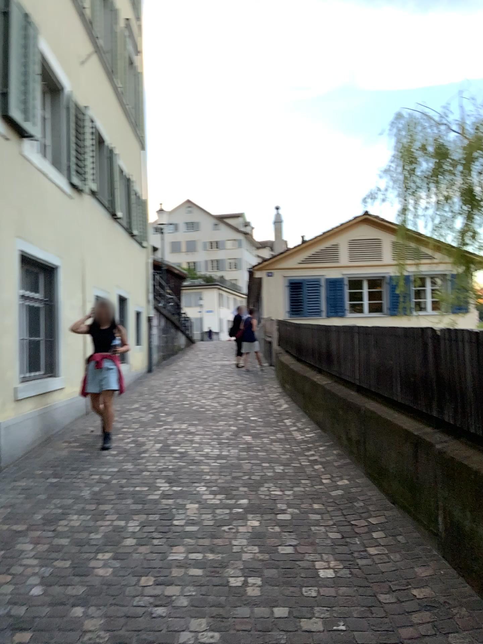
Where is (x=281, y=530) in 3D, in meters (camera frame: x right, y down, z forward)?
(0.27, 1.43, 3.57)

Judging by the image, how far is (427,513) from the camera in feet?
10.7

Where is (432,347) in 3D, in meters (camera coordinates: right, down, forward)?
(1.21, 0.20, 3.39)

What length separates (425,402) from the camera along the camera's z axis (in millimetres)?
3520

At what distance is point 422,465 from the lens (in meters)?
3.33

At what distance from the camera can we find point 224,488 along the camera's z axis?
4.41m

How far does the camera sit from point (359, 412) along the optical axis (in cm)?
475

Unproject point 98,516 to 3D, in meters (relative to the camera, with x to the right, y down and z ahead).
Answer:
(-1.01, 1.43, 3.83)

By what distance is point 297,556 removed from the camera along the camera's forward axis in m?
3.21

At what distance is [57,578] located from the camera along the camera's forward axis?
2.94m

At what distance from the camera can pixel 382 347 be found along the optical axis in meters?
4.30

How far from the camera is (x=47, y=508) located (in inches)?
157

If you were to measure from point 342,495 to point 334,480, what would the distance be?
1.14 feet

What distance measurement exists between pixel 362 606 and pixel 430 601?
35cm

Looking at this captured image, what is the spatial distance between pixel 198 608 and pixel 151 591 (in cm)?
31
